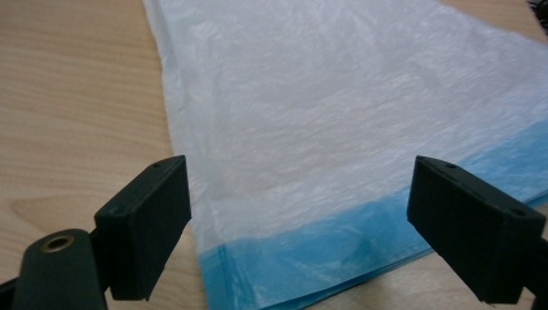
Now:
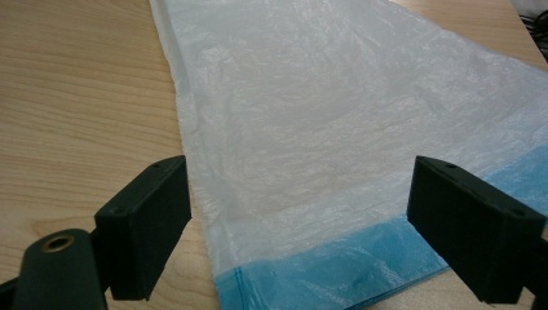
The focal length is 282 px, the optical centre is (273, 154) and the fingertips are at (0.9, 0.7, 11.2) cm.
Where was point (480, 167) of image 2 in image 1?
[476, 143]
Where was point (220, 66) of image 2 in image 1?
[209, 42]
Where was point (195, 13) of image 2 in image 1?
out of view
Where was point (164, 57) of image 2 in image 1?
[151, 34]
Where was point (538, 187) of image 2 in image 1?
[535, 163]
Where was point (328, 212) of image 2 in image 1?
[318, 190]
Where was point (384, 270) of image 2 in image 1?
[374, 248]
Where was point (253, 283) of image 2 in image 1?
[237, 261]
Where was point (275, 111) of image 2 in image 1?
[266, 89]
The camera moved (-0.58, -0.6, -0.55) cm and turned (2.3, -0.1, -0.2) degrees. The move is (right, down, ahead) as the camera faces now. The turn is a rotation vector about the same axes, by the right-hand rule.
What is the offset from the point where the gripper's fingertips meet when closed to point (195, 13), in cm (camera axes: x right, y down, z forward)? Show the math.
Match in image 1: out of view, so can't triangulate
Depth ≈ 27.7 cm
Right of the camera ≈ -7.7 cm
Down from the camera ≈ -14.0 cm
From the fingertips = (right, down, depth) - fingertips = (-7.7, -14.0, 27.7) - (0.9, 0.7, 11.2) = (-8.6, -14.7, 16.5) cm
Between the fingers? no
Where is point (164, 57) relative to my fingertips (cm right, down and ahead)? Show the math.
Match in image 1: (151, 34)
Lens distortion: small
Without the rotation = (151, 34) rotated by (-2.3, 0.1, 0.2) degrees = (154, 47)
Parallax in x = 154 - 164 = -10 px
Pixels from centre = 154 - 273 = -119 px
Depth = (focal length × move right - pixels from centre × move ahead) / parallax = (282 × (-0.58) - (-119) × (-0.55)) / (-10) = (-163.56 - 65.45) / (-10) = -229.01 / (-10) = 22.9 cm
Right of the camera = (x - centre x) × depth / focal length = (164 - 273) × 22.9 / 282 = -8.9 cm
Down from the camera = (y - centre y) × depth / focal length = (57 - 154) × 22.9 / 282 = -7.9 cm
From the fingertips = (right, down, depth) - fingertips = (-8.9, -7.9, 22.9) - (0.9, 0.7, 11.2) = (-9.8, -8.6, 11.7) cm
Between the fingers? no
